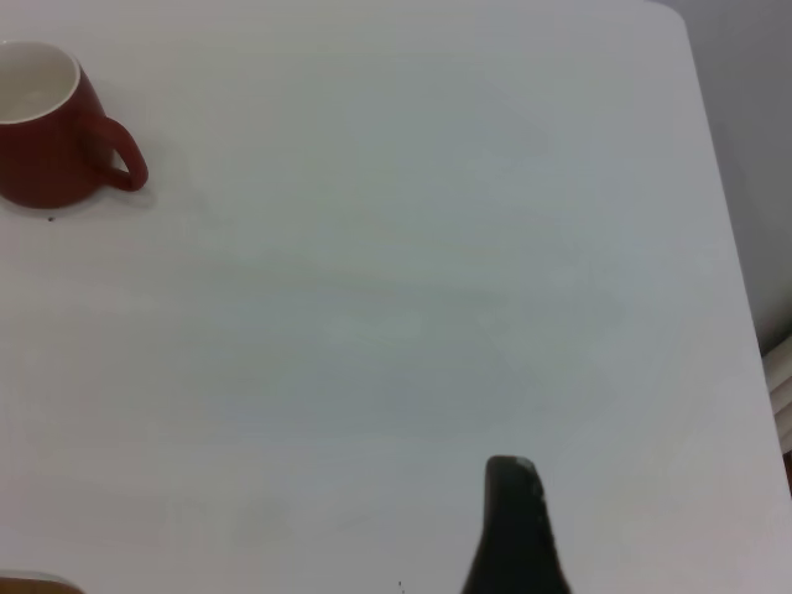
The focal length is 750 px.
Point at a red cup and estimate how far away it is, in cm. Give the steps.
Location: (58, 141)
Edge pixels: (73, 57), (73, 202)
Size in the image = 202 − 57 = 145 px
Real size ≈ 10.2 cm
Distance from the camera = focal length × real size / size in the image = 750 × 10.2 / 145 = 52.8 cm
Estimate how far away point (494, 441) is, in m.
0.50
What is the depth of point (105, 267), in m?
0.53
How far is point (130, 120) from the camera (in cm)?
59.9
